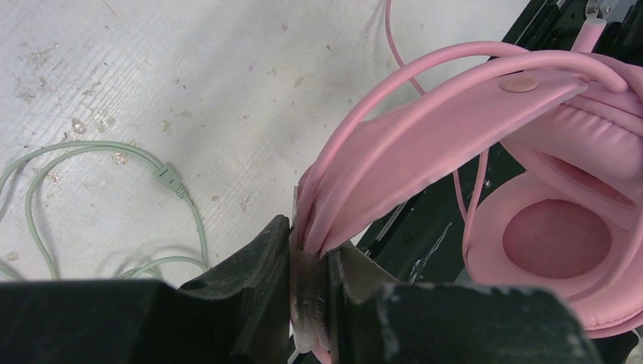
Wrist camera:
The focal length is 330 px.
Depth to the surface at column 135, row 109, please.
23.6 cm.
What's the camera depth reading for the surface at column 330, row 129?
30.8 cm.
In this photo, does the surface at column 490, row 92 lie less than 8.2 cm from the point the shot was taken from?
No.
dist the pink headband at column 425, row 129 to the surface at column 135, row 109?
21.6 cm.
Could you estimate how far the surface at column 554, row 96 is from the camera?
9.8 cm.
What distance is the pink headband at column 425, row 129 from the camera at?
10.3 cm.
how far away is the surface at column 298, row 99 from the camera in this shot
28.8 cm.
